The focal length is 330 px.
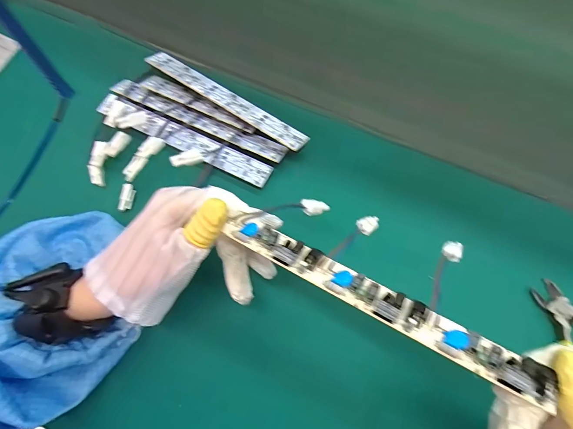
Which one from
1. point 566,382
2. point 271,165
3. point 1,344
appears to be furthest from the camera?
point 271,165

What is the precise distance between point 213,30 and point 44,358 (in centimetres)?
35.9

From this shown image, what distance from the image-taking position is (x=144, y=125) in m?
0.345

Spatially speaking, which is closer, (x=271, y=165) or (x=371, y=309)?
(x=371, y=309)

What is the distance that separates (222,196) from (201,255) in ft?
0.142

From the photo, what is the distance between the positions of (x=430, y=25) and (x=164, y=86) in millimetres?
411

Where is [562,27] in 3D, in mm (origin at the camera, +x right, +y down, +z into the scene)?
(381, -259, 461)

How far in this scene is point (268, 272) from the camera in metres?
0.254

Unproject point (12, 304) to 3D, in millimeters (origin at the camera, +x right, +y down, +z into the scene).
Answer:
(-183, 60, 224)

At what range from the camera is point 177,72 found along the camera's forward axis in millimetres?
354

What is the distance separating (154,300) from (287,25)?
408mm

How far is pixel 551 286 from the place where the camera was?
29.0 centimetres

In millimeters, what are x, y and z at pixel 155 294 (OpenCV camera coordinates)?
(-85, 52, 219)

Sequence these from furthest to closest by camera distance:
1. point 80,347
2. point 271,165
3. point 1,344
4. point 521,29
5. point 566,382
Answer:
point 521,29 → point 271,165 → point 80,347 → point 1,344 → point 566,382

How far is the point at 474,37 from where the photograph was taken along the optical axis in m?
0.499

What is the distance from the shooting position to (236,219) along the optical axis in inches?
8.62

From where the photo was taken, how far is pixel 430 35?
513 mm

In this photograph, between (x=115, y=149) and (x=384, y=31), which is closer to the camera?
(x=115, y=149)

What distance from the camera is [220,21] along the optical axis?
39.3cm

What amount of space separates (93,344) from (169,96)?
0.244m

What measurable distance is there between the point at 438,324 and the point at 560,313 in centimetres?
17.8

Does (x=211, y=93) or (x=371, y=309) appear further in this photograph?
(x=211, y=93)

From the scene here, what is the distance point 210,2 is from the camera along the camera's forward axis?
383 mm
